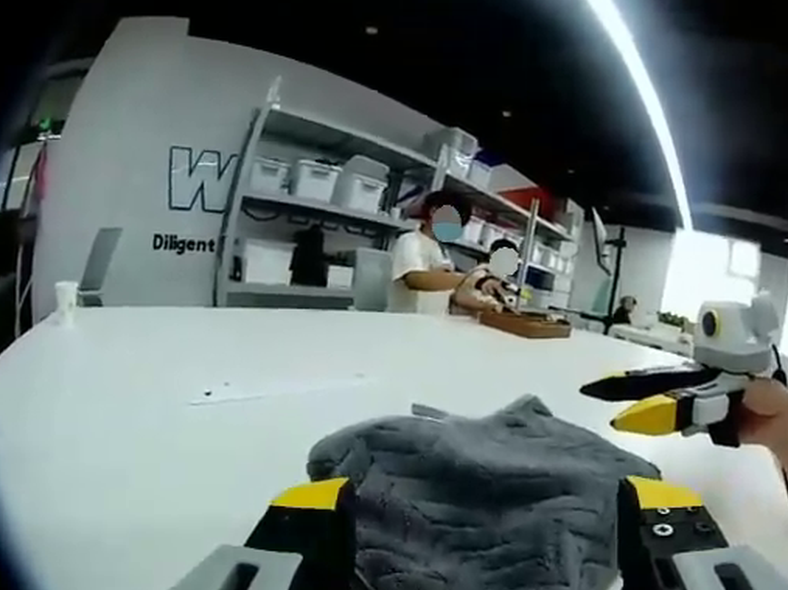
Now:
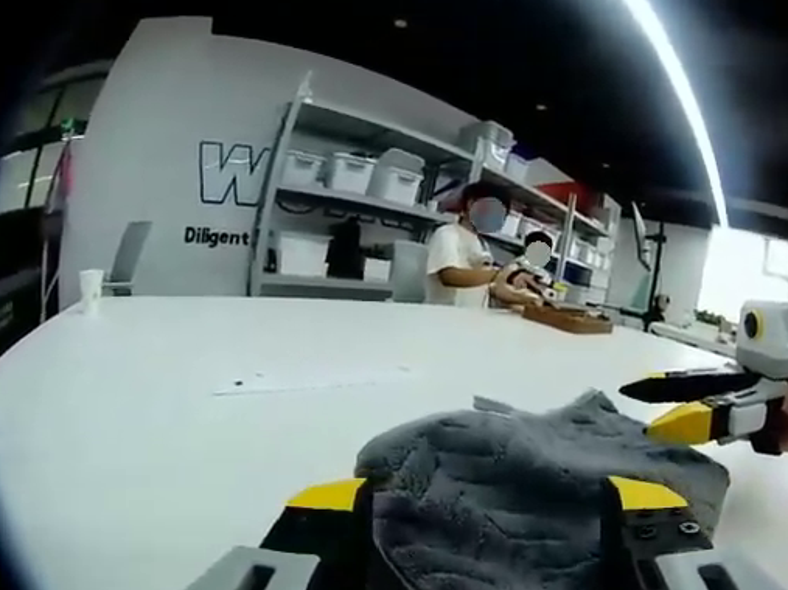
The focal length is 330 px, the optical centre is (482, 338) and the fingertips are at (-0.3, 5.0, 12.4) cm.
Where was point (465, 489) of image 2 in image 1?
[395, 482]
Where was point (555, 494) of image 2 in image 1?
[473, 488]
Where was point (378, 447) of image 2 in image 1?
[325, 446]
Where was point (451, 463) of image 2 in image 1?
[384, 460]
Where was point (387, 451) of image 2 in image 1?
[332, 449]
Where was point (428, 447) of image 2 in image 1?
[365, 447]
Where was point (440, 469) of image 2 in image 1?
[375, 465]
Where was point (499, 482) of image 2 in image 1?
[424, 476]
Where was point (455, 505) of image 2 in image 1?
[385, 494]
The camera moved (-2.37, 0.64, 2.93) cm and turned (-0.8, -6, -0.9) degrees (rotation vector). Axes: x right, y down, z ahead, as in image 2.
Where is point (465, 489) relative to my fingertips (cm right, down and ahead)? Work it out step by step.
In image 1: (395, 482)
Lens distortion: too large to triangulate
Estimated depth ~ 14.0 cm
Right of the camera ~ -0.8 cm
Down from the camera ~ 6.9 cm
Offset = (right, down, depth) - fingertips = (-0.8, 6.9, 14.0) - (-0.3, 5.0, 12.4) = (-0.5, 1.9, 1.6) cm
Between the fingers? no
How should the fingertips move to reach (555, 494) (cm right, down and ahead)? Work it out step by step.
In image 1: (473, 488)
Lens distortion: too large to triangulate
Estimated depth ~ 14.6 cm
Right of the camera ~ 3.6 cm
Down from the camera ~ 7.6 cm
Offset = (right, down, depth) - fingertips = (3.6, 7.6, 14.6) - (-0.3, 5.0, 12.4) = (3.9, 2.6, 2.2) cm
Between the fingers? no
